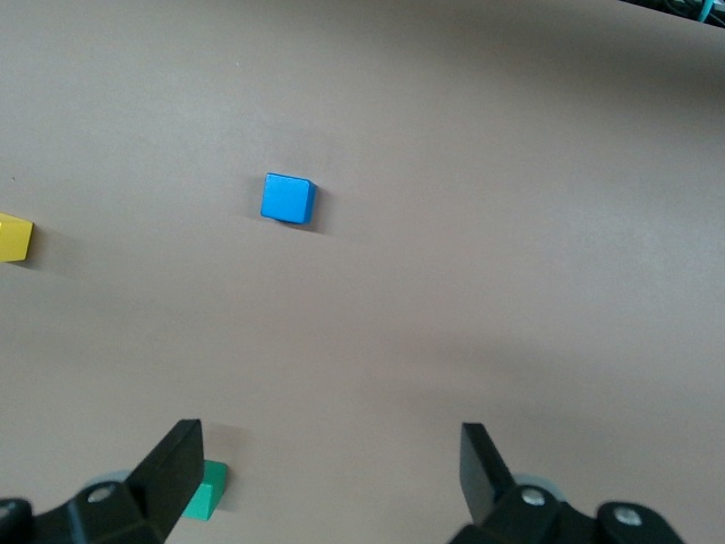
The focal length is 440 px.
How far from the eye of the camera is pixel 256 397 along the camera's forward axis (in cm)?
56.3

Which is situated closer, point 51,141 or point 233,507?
point 51,141

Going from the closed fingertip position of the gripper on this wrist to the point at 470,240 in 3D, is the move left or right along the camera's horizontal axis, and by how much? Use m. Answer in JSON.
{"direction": "right", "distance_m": 0.139}

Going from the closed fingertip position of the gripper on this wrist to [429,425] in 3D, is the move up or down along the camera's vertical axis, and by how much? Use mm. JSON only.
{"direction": "down", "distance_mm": 134}

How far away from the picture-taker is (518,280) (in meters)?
0.54

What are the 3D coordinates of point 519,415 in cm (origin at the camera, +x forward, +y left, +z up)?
(55.5, -19.6, -18.0)

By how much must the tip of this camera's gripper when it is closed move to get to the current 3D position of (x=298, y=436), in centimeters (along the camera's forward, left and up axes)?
(40.3, 7.6, -15.2)

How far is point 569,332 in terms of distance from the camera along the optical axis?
0.54 metres

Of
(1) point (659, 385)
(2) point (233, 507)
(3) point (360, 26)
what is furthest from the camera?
(2) point (233, 507)

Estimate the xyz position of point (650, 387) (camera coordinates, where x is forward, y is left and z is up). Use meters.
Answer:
(0.546, -0.359, -0.142)

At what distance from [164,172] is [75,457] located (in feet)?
1.30

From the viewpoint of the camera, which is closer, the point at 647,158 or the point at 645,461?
the point at 647,158

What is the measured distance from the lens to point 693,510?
0.56m

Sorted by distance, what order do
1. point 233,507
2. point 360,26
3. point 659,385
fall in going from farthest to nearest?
point 233,507 > point 659,385 > point 360,26

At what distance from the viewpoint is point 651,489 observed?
560 mm

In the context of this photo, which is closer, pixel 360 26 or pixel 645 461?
pixel 360 26

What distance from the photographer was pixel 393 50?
511 millimetres

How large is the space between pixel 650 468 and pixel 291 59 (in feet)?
2.23

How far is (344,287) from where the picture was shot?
21.40 inches

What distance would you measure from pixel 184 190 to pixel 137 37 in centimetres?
18.7

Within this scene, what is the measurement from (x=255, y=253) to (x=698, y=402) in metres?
0.59

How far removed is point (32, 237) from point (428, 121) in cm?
51.4

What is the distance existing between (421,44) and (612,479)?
59.3 cm

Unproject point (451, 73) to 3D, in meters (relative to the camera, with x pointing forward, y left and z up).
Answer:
(0.512, -0.101, 0.235)

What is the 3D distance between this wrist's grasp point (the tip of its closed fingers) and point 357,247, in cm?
38.5

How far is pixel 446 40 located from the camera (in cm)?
50.8

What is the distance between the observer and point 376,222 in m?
0.53
